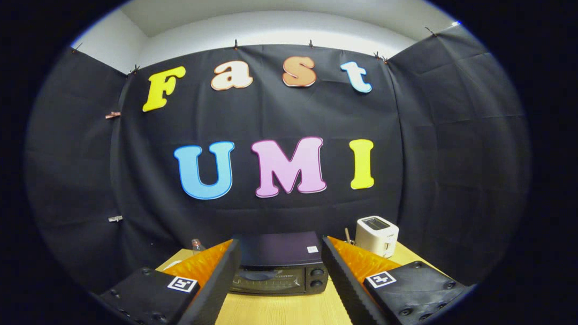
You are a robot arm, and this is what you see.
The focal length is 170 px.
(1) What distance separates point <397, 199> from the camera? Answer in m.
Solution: 0.891 metres
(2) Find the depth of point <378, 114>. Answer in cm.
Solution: 86.8 centimetres
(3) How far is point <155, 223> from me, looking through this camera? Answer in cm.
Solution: 71.4 centimetres
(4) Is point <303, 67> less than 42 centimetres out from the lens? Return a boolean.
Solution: False
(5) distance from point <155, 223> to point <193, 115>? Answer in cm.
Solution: 74.3 centimetres
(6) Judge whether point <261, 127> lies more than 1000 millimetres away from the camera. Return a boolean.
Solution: False
